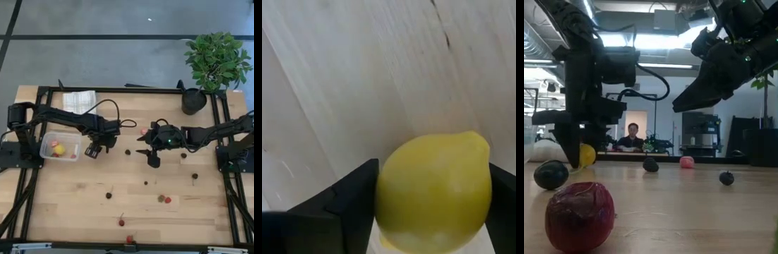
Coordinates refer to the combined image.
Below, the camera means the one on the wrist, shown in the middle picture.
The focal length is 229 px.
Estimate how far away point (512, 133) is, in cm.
9.4
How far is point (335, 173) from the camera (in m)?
0.109
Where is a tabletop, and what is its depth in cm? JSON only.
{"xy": [356, 77], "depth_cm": 9.5}
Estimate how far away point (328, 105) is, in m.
0.100
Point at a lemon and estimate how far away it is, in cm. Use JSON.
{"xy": [434, 190], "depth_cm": 6.9}
